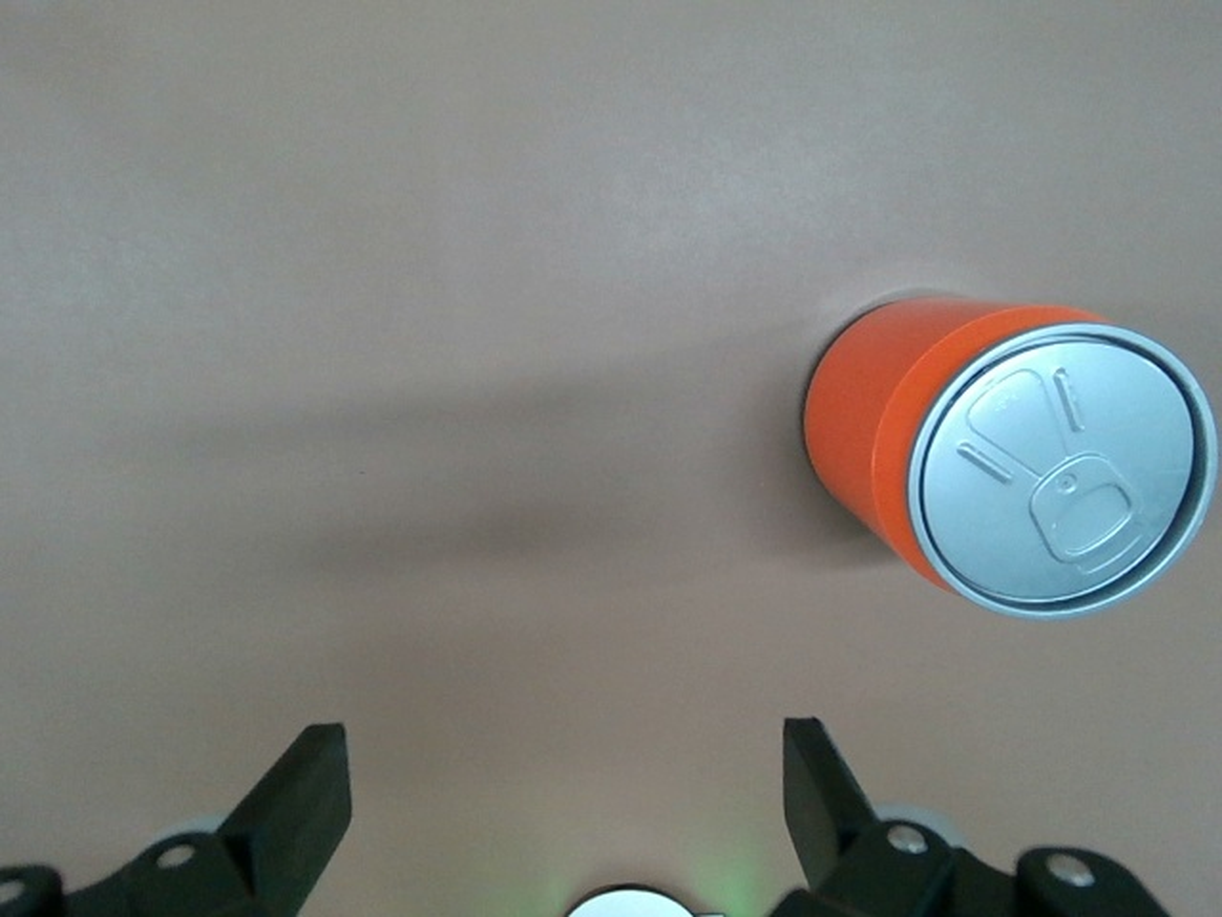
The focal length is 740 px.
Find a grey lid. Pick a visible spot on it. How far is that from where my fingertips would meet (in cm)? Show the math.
Where the fingertips would meet: pixel (566, 730), depth ≈ 16.4 cm
Grey lid: pixel (1062, 476), depth ≈ 39.3 cm
Ahead = object depth − fingertip depth = 39.3 − 16.4 = 22.9 cm
Right of the fingertips ≈ 25.0 cm
Down from the fingertips ≈ -5.2 cm
Total distance = √(ahead² + right² + down²) = √(22.9² + 25.0² + (-5.2)²) = 34.3 cm
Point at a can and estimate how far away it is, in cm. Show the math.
Pixel: (1024, 447)
Edge pixels: (944, 588), (1071, 308)
Size in pixels = √((1071 − 944)² + (588 − 308)²) = 307 px
Actual size ≈ 16.4 cm
Depth = focal length × actual size / size in pixels = 740 × 16.4 / 307 = 39.5 cm
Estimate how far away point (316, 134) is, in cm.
54.6
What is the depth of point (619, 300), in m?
0.573
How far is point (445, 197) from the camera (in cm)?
55.6
